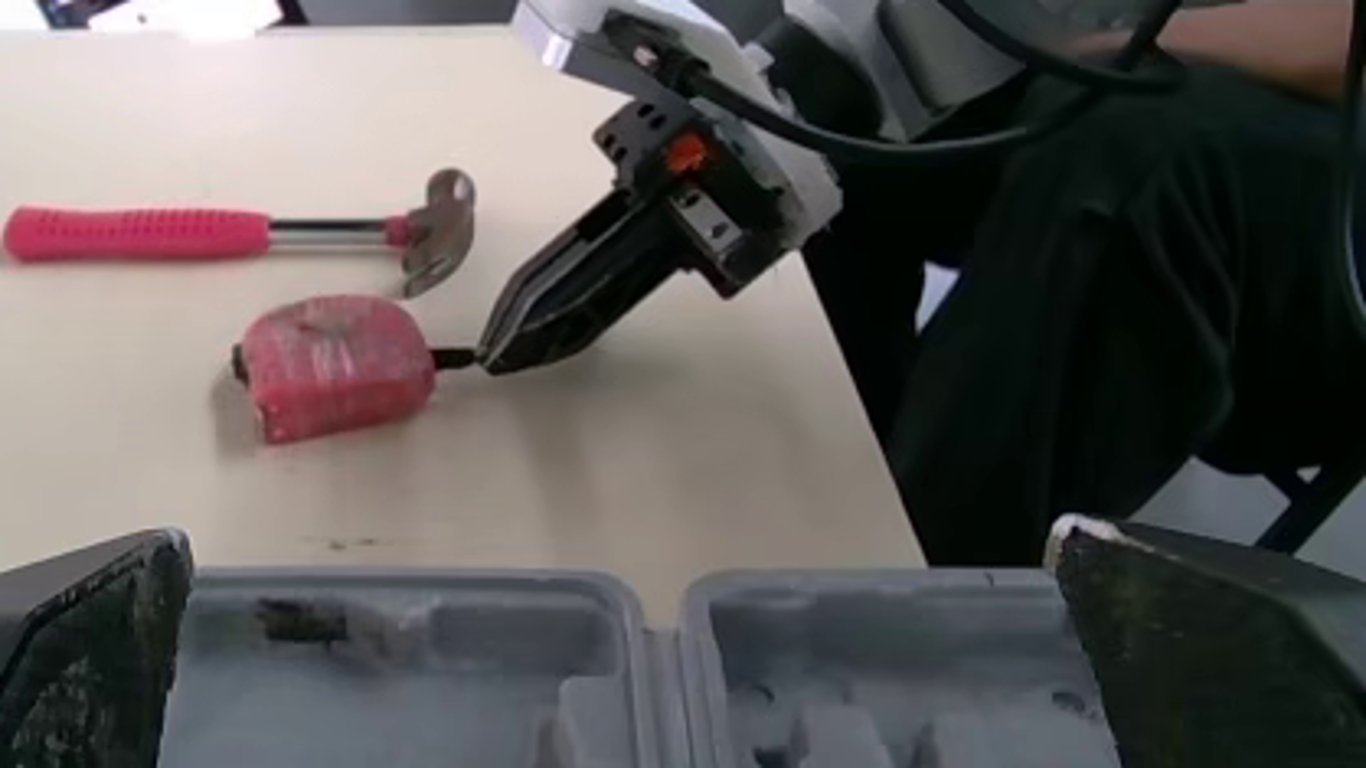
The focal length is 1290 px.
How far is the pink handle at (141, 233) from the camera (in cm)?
52.1
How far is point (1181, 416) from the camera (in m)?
0.803
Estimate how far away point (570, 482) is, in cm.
39.1
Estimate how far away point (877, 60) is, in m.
0.374
